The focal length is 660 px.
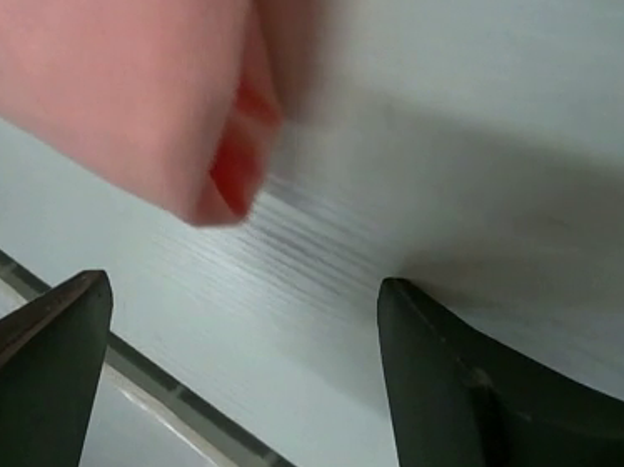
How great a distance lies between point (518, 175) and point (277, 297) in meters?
0.094

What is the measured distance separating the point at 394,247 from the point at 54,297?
0.237ft

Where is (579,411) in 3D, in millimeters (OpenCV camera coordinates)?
(30, 20, 75)

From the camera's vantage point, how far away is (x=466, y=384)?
8.7 centimetres

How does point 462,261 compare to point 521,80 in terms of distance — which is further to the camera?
point 462,261

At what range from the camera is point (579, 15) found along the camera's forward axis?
0.308 ft

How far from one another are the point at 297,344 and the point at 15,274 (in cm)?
24.5

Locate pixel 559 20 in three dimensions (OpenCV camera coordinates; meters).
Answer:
(0.036, -0.031, 0.096)

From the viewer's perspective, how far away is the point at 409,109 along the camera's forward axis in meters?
0.122

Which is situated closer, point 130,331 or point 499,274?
point 499,274

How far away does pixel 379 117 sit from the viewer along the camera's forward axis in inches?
5.03

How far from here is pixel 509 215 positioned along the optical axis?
4.79 inches

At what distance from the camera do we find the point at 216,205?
5.64 inches

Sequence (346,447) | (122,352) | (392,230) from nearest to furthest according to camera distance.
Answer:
1. (392,230)
2. (346,447)
3. (122,352)

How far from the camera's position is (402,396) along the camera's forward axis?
0.124 meters

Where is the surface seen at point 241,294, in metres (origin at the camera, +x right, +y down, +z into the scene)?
(-0.023, 0.019, 0.206)

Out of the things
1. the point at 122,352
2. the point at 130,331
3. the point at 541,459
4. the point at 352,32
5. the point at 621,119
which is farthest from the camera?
the point at 122,352

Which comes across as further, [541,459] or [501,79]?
[501,79]

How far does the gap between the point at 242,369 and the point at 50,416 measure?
0.132 meters

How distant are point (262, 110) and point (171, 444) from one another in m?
0.251

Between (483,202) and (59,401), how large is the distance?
3.32 inches

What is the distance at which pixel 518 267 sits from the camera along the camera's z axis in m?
0.127

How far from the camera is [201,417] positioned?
30.8cm
